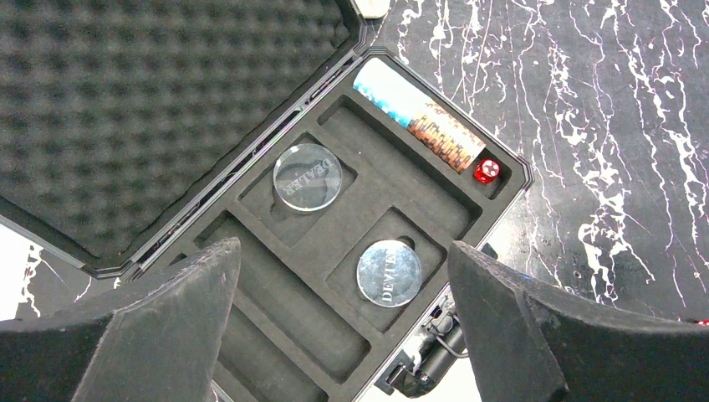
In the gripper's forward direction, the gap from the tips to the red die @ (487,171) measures 16.4 centimeters.
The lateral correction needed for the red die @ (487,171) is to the right.
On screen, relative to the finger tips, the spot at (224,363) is lower.
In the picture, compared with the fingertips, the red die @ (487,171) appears higher.
